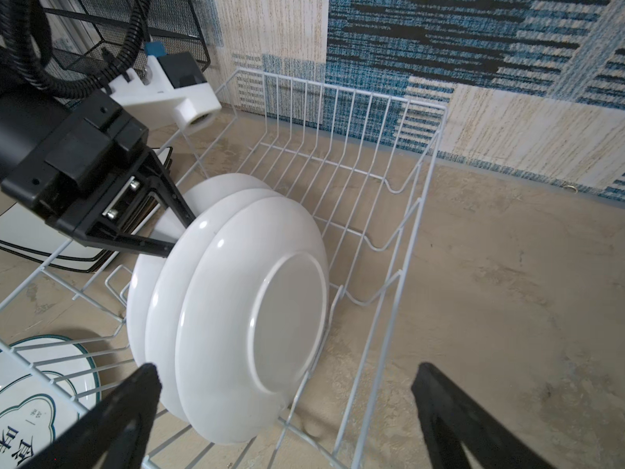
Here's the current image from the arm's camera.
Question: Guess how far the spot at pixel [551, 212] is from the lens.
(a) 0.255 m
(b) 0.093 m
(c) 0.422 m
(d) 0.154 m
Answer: (c) 0.422 m

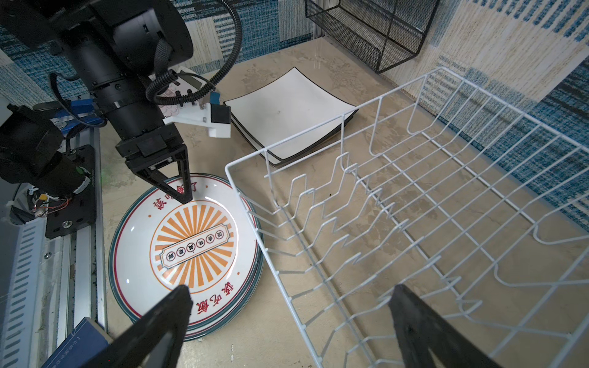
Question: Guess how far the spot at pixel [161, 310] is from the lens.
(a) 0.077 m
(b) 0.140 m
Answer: (a) 0.077 m

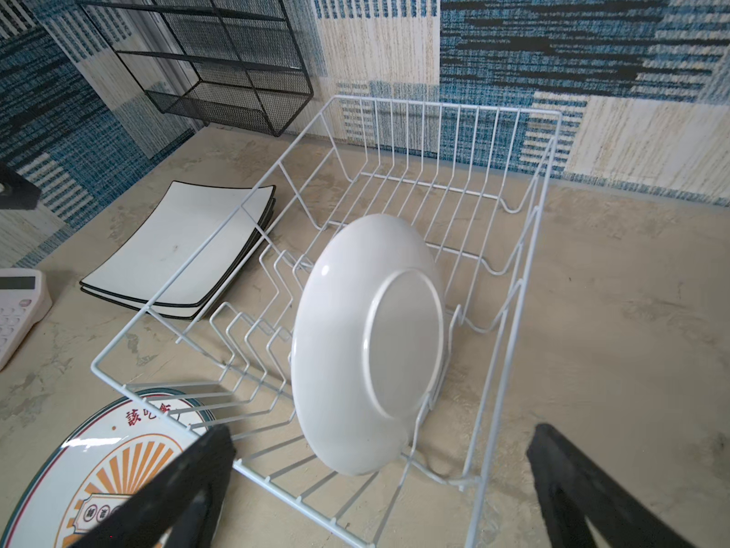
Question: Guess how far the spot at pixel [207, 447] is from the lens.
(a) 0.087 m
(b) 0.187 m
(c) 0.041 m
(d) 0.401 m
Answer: (a) 0.087 m

